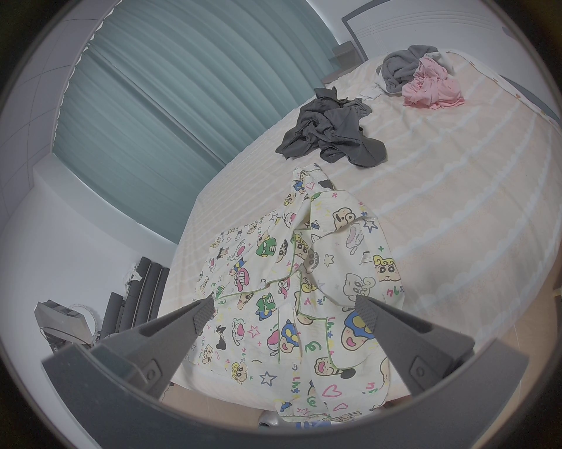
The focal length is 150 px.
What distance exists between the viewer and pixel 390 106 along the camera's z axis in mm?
339

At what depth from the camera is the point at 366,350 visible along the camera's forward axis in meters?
0.12

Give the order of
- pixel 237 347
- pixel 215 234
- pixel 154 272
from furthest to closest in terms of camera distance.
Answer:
pixel 154 272
pixel 215 234
pixel 237 347

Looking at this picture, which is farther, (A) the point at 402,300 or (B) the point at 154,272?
(B) the point at 154,272

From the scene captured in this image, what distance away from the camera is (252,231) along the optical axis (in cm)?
42.3

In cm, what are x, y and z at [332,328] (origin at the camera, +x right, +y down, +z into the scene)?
(5.9, 11.9, 14.6)

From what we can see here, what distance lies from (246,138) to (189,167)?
707 millimetres

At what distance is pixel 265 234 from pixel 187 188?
1.74m

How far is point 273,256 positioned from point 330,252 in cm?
12.8

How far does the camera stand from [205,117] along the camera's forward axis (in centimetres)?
115.1

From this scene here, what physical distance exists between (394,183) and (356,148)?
0.11 m

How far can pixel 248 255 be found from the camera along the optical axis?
0.36m

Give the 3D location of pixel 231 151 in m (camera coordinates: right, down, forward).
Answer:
(-0.512, -0.755, 1.440)

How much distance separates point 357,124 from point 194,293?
0.68 m

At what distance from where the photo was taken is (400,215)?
0.20 m

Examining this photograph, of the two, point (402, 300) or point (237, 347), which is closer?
point (402, 300)

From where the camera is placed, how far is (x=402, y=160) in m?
0.24

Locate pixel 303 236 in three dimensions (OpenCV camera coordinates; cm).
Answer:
(4.3, 2.3, 28.1)

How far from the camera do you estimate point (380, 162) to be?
0.899 feet

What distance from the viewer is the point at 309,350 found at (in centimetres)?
15.7

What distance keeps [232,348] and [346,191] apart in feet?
1.21

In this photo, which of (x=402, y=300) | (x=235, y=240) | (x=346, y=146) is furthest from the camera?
(x=235, y=240)

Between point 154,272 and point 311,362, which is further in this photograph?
point 154,272
